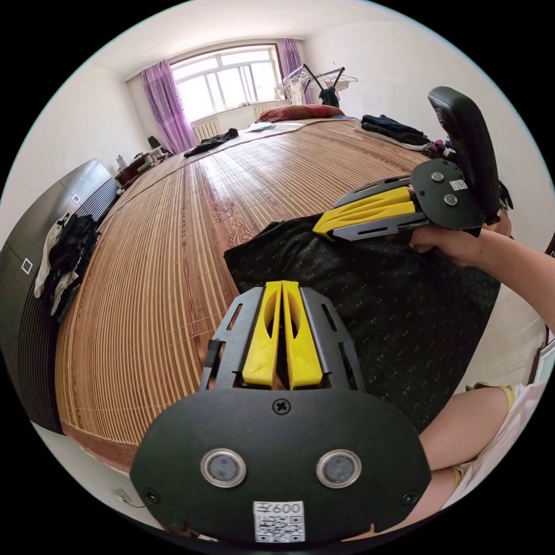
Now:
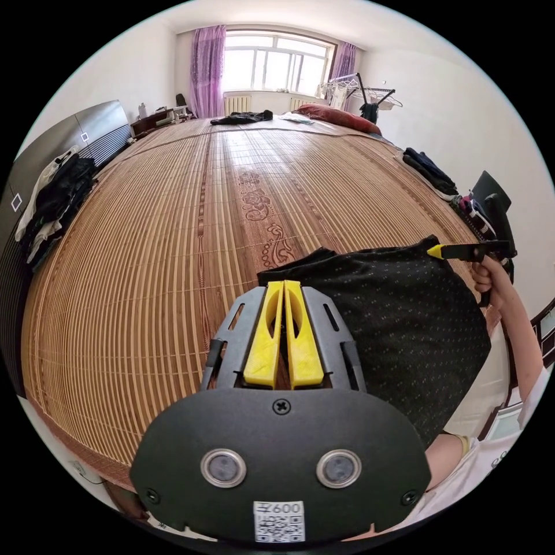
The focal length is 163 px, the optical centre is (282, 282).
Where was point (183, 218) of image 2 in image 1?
[172, 238]
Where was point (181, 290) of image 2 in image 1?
[174, 287]
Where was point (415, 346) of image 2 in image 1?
[387, 282]
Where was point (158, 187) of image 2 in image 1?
[150, 223]
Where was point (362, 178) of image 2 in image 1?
[320, 158]
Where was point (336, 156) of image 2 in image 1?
[294, 148]
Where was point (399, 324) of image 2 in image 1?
[359, 263]
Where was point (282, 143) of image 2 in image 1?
[245, 155]
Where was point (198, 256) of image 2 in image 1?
[184, 261]
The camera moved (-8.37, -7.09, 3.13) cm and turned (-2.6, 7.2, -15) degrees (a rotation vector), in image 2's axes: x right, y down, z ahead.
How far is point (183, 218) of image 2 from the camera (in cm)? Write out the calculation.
In image 1: (172, 238)
Lens distortion: too large to triangulate
Depth by eye ≈ 27.9 cm
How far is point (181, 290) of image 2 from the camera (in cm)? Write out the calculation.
In image 1: (174, 287)
Lens distortion: too large to triangulate
Depth by eye ≈ 20.9 cm
